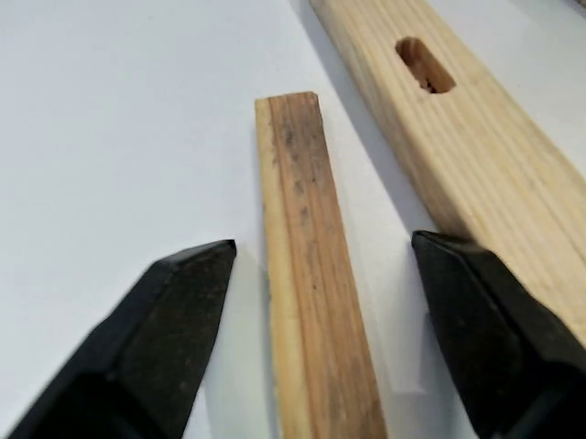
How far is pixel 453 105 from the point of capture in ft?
0.32

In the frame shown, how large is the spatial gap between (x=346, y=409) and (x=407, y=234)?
0.200ft

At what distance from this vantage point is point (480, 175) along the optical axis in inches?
3.41

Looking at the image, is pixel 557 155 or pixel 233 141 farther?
pixel 233 141

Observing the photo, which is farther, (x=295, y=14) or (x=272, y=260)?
(x=295, y=14)

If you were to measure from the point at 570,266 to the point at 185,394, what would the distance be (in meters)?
0.11

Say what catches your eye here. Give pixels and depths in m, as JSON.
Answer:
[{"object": "short crossbar", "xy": [308, 275], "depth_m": 0.081}]

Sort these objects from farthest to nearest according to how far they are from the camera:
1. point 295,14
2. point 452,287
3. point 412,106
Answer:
point 295,14 > point 412,106 > point 452,287

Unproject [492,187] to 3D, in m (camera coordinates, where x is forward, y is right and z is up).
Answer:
(0.085, 0.057, 0.014)

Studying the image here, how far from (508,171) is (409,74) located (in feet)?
0.17

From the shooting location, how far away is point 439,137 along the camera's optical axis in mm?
93

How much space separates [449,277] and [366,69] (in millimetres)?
88

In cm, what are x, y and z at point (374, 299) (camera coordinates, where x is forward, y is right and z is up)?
(9.3, 2.3, -2.2)

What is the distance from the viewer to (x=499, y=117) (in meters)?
0.10

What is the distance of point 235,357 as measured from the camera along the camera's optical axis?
0.09 m

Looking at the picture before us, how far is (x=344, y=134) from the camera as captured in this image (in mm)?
120

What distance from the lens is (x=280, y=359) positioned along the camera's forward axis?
0.07m

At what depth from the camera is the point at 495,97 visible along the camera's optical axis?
98 mm
